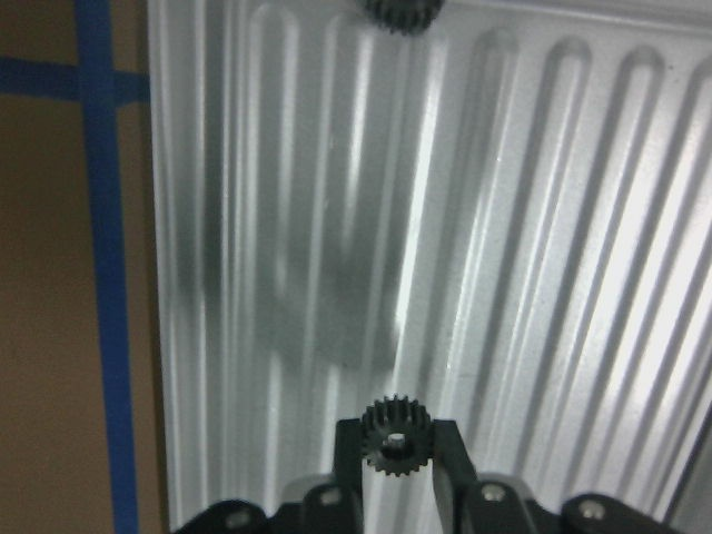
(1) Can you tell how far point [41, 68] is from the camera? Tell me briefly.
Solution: That's 146 mm.
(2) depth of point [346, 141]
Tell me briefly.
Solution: Maybe 151 mm.
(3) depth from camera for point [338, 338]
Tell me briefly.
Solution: Its depth is about 173 mm.
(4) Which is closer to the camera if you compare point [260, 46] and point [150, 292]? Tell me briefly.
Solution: Point [260, 46], I think.
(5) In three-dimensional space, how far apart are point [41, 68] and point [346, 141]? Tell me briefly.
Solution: My estimate is 89 mm.
